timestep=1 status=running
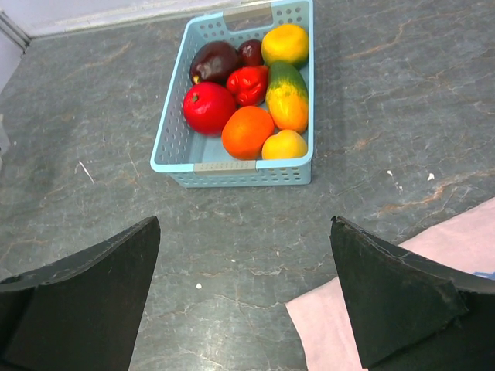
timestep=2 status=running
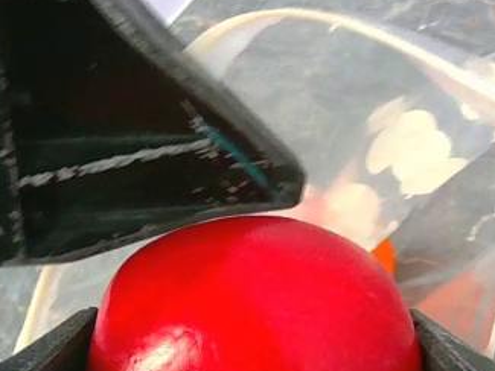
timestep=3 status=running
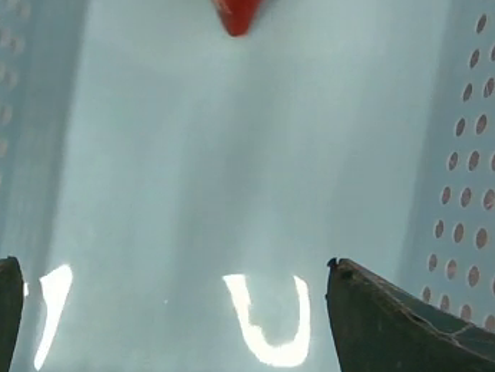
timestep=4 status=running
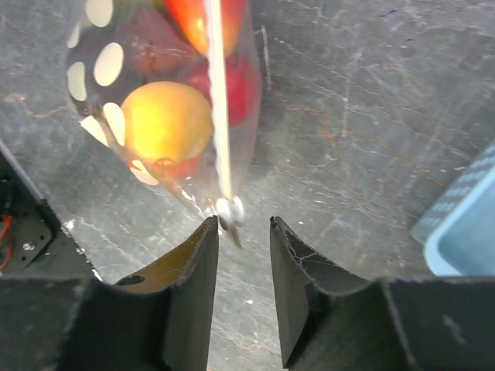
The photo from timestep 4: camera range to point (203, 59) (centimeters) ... 18.3
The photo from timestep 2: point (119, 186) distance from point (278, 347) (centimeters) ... 5.8
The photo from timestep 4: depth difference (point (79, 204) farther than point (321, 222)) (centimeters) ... 7.7
